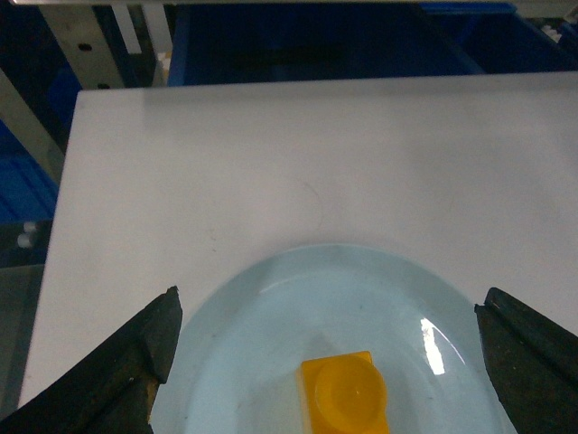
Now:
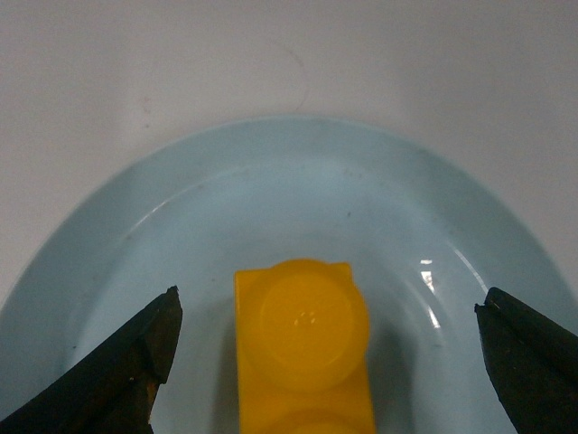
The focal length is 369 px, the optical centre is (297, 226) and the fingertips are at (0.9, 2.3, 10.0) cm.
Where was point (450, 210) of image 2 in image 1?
[429, 300]
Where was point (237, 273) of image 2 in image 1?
[303, 362]
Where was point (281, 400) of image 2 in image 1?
out of view
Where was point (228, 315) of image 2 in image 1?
[287, 386]
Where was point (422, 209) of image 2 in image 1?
[410, 299]
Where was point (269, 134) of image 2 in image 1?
[302, 256]
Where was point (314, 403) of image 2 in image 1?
out of view
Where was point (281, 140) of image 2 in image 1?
[310, 259]
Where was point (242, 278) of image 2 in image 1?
[307, 366]
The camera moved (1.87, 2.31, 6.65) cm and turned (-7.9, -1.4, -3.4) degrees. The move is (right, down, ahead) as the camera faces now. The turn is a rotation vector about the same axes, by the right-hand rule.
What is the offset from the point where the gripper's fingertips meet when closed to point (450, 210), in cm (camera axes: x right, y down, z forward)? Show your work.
In image 1: (429, 300)
Lens distortion: small
Without the rotation = (429, 300) rotated by (7.9, 1.4, 3.4) degrees = (434, 256)
Shift in y = 256 − 210 = 46 px
Pixels from centre = 256 − 226 = 30 px
Depth = (focal length × move down − pixels from centre × move ahead) ÷ shift = (369 × 2.31 − 30 × 6.65) ÷ 46 = (852.39 − 199.5) ÷ 46 = 652.89 ÷ 46 = 14.2 cm
Right of the camera = (x − centre x) × depth ÷ focal length = (450 − 297) × 14.2 ÷ 369 = 5.9 cm
Down from the camera = (y − centre y) × depth ÷ focal length = (210 − 226) × 14.2 ÷ 369 = -0.6 cm
From the fingertips = (right, down, depth) − fingertips = (5.9, -0.6, 14.2) − (0.9, 2.3, 10.0) = (5.0, -2.9, 4.2) cm
Between the fingers? no
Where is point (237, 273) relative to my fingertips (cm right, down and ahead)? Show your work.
In image 1: (303, 362)
Lens distortion: small
Without the rotation = (303, 362) rotated by (7.9, 1.4, 3.4) degrees = (305, 307)
Shift in x = 305 − 237 = 68 px
Pixels from centre = 305 − 297 = 8 px
Depth = (focal length × move right − pixels from centre × move ahead) ÷ shift = (369 × 1.87 − 8 × 6.65) ÷ 68 = (690.03 − 53.2) ÷ 68 = 636.83 ÷ 68 = 9.4 cm
Right of the camera = (x − centre x) × depth ÷ focal length = (237 − 297) × 9.4 ÷ 369 = -1.5 cm
Down from the camera = (y − centre y) × depth ÷ focal length = (273 − 226) × 9.4 ÷ 369 = 1.2 cm
From the fingertips = (right, down, depth) − fingertips = (-1.5, 1.2, 9.4) − (0.9, 2.3, 10.0) = (-2.4, -1.1, -0.6) cm
Between the fingers? maybe
